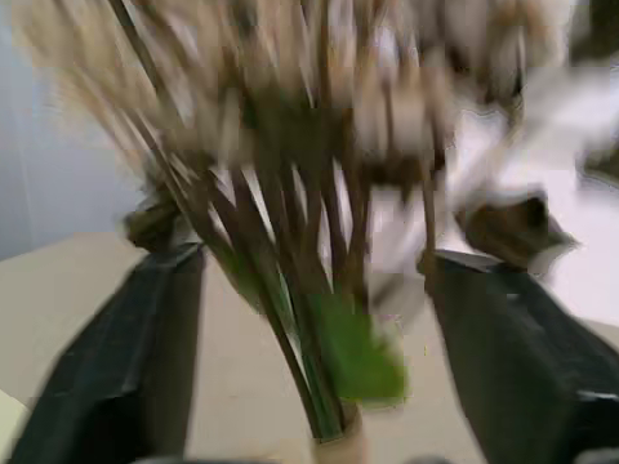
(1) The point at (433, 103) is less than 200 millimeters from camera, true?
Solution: Yep.
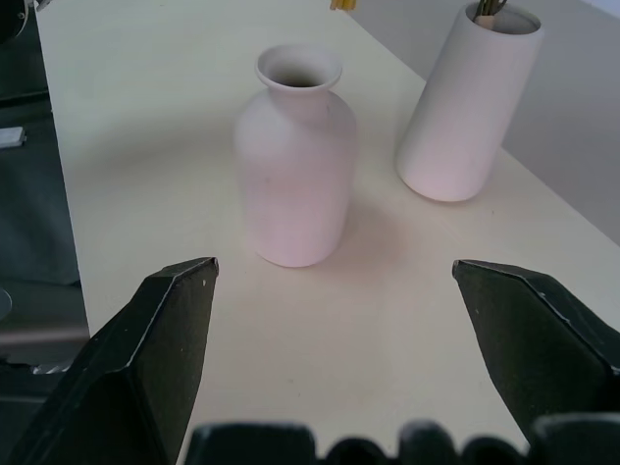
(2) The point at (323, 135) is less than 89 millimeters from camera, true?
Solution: Nope.
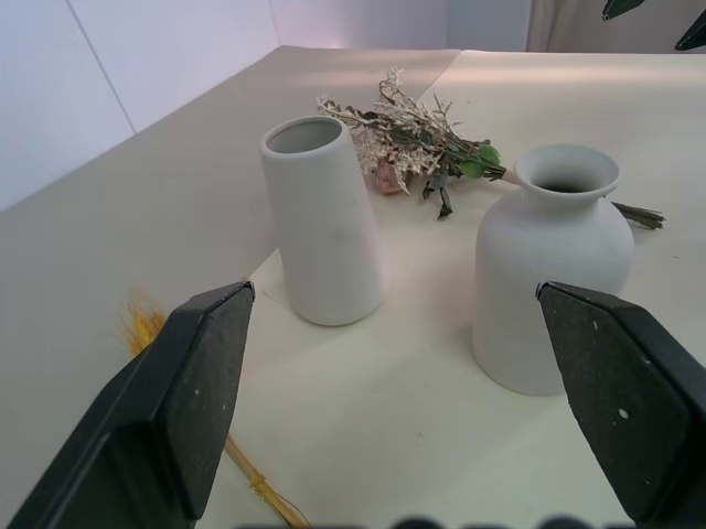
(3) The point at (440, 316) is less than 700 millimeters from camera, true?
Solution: Yep.
